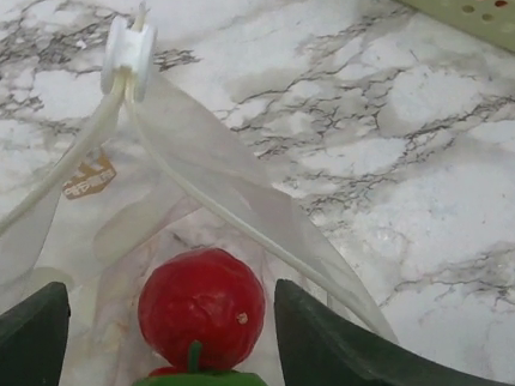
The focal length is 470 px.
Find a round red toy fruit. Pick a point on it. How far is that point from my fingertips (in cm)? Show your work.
Where the fingertips would meet: at (170, 294), depth ≈ 14.9 cm
Round red toy fruit: at (204, 295), depth ≈ 23.8 cm
Forward = object depth - fingertip depth = 23.8 - 14.9 = 8.9 cm
Right of the fingertips ≈ 1.3 cm
Down from the fingertips ≈ 1.3 cm
Total distance = √(forward² + right² + down²) = √(8.9² + 1.3² + 1.3²) = 9.1 cm
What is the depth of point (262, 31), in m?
0.35
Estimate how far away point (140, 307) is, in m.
0.26
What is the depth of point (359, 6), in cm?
35.3
